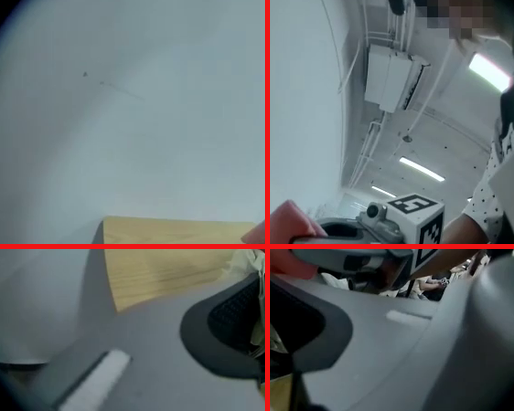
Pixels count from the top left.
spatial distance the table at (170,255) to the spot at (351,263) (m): 0.27
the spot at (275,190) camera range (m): 0.76
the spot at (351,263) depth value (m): 0.11
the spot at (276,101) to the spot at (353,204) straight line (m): 4.88
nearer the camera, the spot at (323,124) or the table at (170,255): table at (170,255)
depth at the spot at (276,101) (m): 0.47
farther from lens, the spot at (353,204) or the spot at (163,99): spot at (353,204)
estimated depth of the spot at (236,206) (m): 0.55
